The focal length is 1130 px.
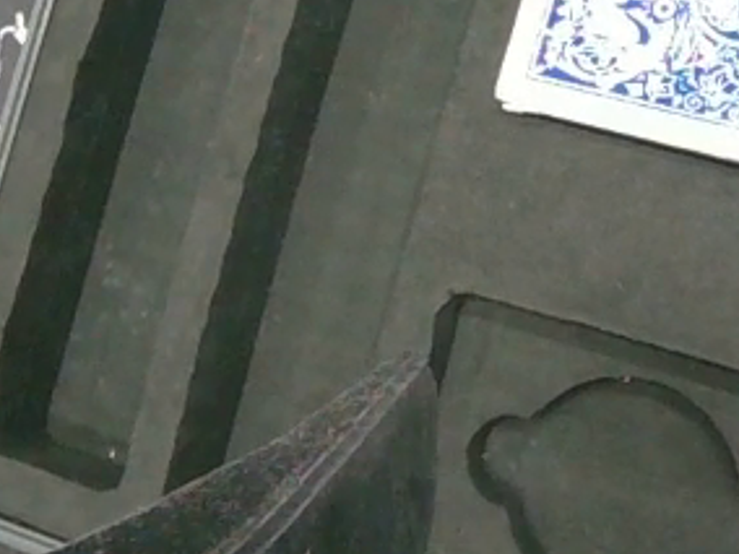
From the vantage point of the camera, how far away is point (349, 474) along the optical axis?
4.24 inches

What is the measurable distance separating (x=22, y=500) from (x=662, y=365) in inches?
5.93

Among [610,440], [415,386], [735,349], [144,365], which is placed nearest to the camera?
[415,386]

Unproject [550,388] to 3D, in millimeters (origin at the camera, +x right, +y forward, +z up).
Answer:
(39, 245, -24)

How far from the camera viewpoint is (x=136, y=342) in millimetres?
302

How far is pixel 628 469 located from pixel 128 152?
14.9cm

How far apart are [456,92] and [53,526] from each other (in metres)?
0.135

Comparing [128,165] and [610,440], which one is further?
[128,165]

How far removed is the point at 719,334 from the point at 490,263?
0.166ft

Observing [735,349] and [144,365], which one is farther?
[144,365]

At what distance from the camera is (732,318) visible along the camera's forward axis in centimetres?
21.6

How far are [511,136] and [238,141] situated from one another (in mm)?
66

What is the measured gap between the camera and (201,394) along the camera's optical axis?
275mm

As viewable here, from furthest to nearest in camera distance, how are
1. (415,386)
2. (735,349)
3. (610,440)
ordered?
1. (610,440)
2. (735,349)
3. (415,386)

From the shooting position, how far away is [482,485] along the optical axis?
0.828ft

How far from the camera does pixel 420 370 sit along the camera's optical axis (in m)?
0.136

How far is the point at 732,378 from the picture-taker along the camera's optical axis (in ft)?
0.744

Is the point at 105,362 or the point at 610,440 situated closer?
the point at 610,440

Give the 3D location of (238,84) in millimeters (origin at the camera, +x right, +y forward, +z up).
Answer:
(-28, 268, 44)

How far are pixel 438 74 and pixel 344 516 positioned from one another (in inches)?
6.98

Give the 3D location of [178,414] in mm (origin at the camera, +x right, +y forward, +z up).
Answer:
(-41, 272, -31)

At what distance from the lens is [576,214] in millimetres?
231

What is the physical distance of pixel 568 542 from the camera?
0.807 ft
